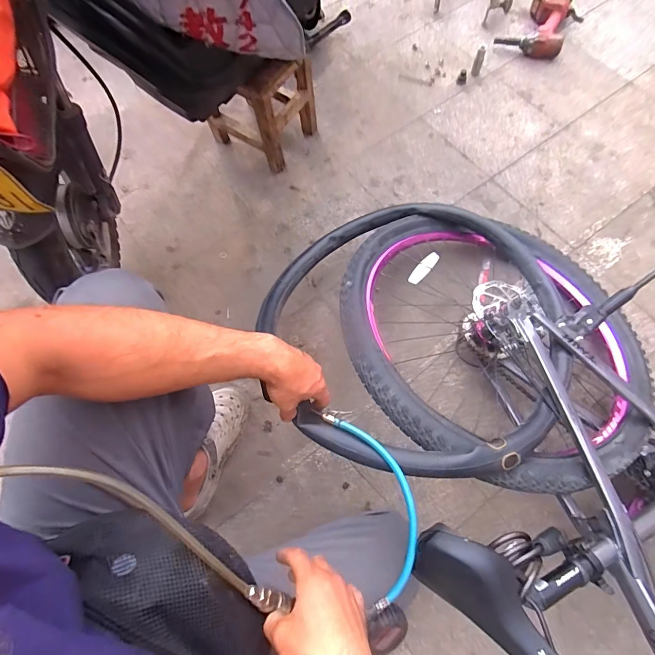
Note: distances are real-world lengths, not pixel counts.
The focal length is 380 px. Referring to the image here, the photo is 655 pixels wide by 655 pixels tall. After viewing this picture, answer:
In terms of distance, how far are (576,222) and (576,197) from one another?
0.266 feet

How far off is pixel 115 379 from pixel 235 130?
36.81 inches

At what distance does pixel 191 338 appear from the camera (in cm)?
42.5

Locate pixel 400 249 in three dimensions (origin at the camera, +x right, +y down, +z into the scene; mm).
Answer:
(170, -180, 883)

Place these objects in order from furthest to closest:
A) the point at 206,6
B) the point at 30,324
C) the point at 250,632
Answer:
the point at 206,6
the point at 250,632
the point at 30,324

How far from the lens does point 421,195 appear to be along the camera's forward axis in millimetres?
1094

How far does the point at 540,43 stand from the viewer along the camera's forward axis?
119.4 cm

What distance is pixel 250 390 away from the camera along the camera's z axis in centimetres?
91.6

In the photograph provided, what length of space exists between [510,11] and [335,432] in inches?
61.16

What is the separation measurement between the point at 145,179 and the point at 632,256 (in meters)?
1.36

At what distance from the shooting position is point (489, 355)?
0.78 metres

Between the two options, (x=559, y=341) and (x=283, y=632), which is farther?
(x=559, y=341)

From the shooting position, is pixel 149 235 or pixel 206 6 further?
pixel 149 235

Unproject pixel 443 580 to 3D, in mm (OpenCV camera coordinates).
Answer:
(159, 344, 506)

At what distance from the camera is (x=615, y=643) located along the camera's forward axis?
2.236 feet

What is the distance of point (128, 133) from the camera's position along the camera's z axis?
1242 millimetres

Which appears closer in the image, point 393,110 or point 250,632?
point 250,632

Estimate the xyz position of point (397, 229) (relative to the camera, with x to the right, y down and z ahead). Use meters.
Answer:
(0.163, -0.224, 0.876)

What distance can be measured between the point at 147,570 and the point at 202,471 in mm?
400

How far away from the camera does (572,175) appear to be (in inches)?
41.97

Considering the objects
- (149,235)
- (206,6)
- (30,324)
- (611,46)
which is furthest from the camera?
(611,46)

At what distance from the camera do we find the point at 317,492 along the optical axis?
0.82 metres

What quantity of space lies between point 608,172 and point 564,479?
36.61 inches
